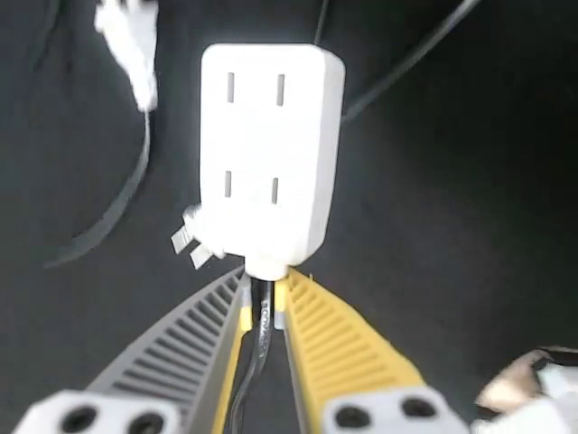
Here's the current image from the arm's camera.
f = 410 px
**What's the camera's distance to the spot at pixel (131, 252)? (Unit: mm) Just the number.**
222

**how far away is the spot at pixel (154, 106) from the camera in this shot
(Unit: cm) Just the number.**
18.9

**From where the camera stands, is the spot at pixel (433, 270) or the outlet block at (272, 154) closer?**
outlet block at (272, 154)

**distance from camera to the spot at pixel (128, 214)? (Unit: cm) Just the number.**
21.2

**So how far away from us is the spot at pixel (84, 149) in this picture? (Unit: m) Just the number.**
0.200

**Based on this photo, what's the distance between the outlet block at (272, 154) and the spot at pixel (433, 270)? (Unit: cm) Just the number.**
14.5

